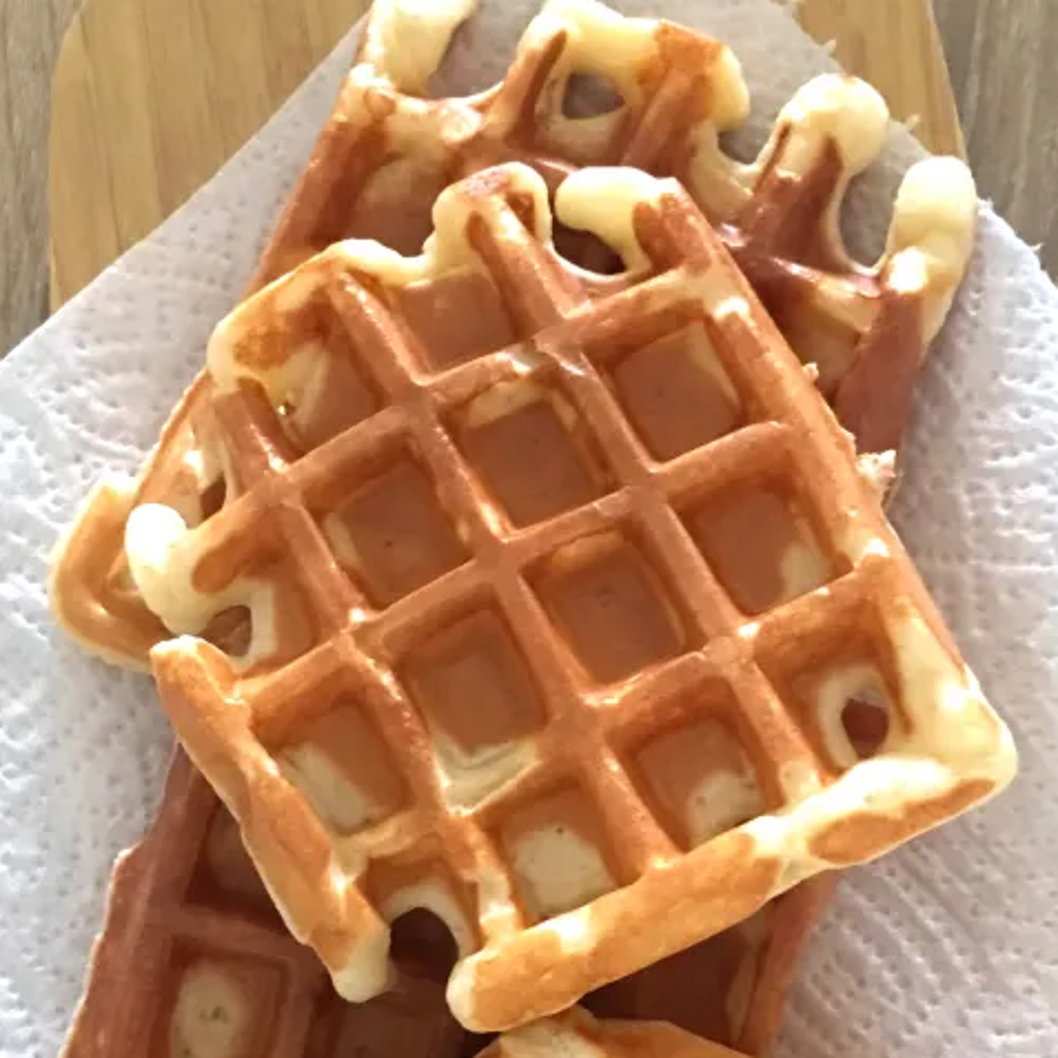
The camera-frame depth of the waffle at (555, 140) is 14.9 inches.
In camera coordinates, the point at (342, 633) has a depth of 13.8 inches.
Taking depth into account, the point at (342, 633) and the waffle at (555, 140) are 3.0 inches apart.
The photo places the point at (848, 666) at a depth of 13.9 inches.
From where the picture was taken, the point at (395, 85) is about 14.9 inches away.
